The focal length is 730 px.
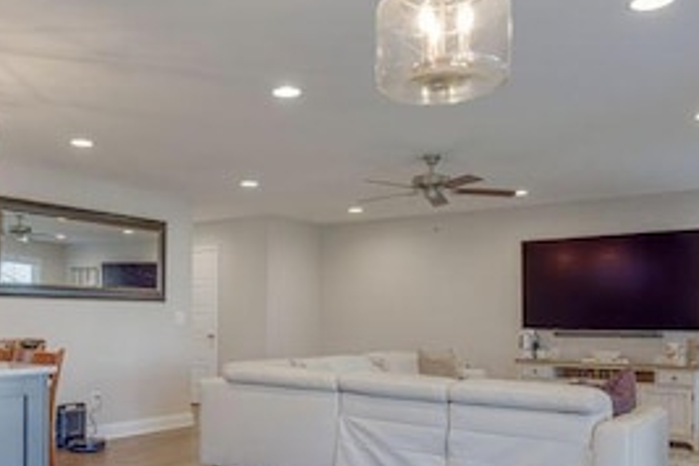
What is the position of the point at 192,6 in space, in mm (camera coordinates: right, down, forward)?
(-674, -934, 3121)

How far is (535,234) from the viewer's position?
28.0ft

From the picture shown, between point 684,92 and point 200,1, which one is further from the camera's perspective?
point 684,92

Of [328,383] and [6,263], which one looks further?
[6,263]

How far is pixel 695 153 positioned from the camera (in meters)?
6.09

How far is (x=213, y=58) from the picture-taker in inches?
147

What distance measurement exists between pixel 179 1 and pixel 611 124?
3.20 meters

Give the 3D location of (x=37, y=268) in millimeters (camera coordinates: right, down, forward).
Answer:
(-2837, 325, 6349)

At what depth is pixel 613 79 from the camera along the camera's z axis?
4262 mm

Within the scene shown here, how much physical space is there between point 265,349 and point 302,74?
5.61m

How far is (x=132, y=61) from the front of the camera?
372 cm

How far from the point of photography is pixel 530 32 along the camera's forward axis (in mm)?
3549

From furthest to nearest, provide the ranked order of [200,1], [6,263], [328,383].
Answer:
1. [6,263]
2. [328,383]
3. [200,1]

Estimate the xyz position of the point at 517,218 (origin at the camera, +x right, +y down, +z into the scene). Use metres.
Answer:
(1.85, -0.12, 8.68)

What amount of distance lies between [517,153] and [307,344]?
15.7 feet

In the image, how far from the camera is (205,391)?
5400 mm

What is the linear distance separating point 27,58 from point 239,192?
3973 millimetres

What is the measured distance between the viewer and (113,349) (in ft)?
23.0

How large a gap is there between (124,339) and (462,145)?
381cm

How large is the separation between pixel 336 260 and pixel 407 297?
1.20 meters

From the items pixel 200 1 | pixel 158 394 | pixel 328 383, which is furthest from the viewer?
pixel 158 394

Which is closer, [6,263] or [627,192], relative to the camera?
[6,263]

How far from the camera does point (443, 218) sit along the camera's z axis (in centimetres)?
917
